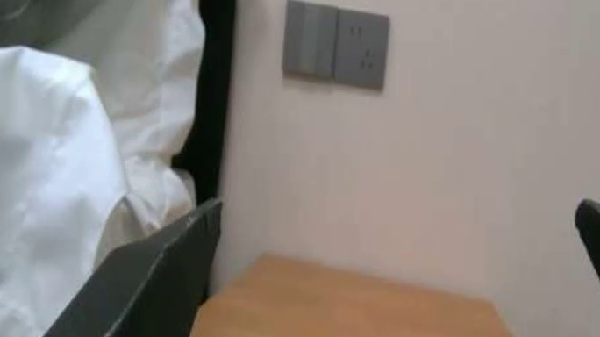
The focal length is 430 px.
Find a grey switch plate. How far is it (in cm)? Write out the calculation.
Pixel: (363, 30)
Opposite edges: (335, 46), (386, 52)
Size in the image = √((386 - 335)² + (52 - 46)²) = 51 px
True size ≈ 8.4 cm
Distance from the camera = focal length × true size / size in the image = 430 × 8.4 / 51 = 70.8 cm
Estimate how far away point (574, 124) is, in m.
0.71
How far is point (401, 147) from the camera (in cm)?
72.8
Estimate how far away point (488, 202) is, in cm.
72.7
